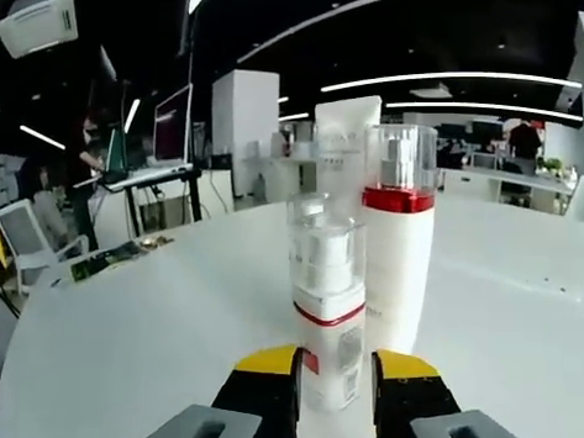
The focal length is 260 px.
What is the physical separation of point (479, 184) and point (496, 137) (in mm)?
2703

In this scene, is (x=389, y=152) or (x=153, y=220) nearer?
(x=389, y=152)

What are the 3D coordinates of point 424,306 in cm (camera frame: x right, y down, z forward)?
(12.9, 8.8, 22.5)

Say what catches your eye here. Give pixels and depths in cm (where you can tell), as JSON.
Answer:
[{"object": "white tube", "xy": [347, 149], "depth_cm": 16.1}, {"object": "red collar", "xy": [400, 200], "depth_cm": 12.6}, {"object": "red band", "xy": [326, 316]}]

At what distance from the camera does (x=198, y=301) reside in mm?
269

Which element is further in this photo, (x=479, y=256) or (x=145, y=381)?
(x=479, y=256)

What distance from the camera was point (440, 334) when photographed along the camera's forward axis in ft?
0.591

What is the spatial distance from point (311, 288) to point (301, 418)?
0.102m

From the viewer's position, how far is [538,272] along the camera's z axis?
237mm

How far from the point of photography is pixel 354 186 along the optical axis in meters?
0.158

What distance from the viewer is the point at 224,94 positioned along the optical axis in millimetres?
4454

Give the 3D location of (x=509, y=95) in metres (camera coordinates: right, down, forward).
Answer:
(4.493, -2.795, 3.674)

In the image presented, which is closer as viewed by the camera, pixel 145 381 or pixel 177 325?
pixel 145 381

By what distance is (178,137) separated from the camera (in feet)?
2.338

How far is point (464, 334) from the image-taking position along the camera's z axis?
17.2cm

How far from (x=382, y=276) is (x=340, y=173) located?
0.071 m

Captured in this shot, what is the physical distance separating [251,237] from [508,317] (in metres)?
0.413

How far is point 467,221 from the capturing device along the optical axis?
488 millimetres
